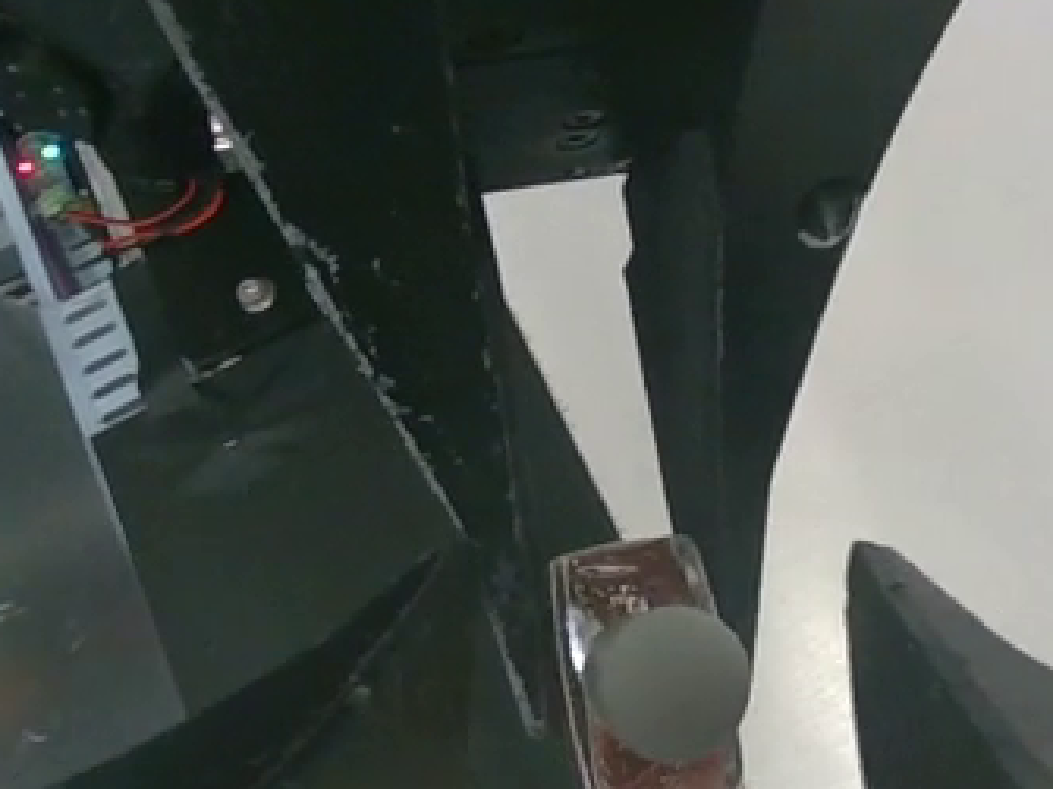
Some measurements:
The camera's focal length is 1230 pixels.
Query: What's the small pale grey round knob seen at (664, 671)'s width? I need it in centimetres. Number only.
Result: 1.7
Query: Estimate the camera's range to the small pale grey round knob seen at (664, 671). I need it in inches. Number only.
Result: 4.9
